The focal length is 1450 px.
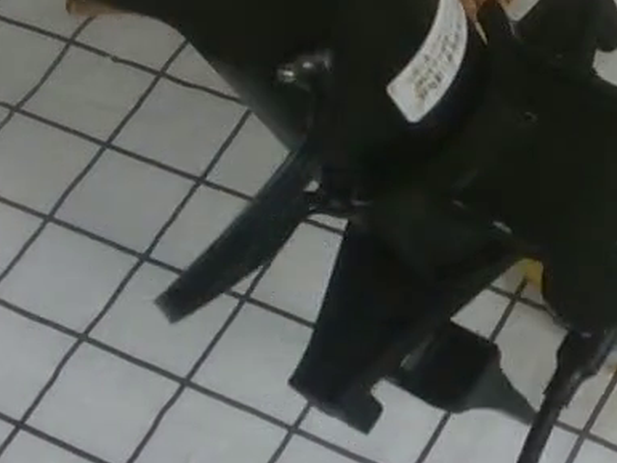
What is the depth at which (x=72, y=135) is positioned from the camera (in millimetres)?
629

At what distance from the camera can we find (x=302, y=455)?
0.511 m

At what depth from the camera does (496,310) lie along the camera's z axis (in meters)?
0.525

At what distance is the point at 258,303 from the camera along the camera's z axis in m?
0.555

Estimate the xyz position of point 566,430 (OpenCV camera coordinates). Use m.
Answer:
(0.088, 0.068, 0.489)

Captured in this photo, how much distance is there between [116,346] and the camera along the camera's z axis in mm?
560

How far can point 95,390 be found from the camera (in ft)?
1.808

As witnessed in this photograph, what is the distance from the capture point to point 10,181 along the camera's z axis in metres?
0.623

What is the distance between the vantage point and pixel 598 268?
1.179ft

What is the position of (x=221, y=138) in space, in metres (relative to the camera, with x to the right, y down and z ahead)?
(-0.035, -0.038, 0.608)

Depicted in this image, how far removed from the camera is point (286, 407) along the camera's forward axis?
1.719ft

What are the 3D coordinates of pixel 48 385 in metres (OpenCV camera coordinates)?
(-0.096, 0.058, 0.558)
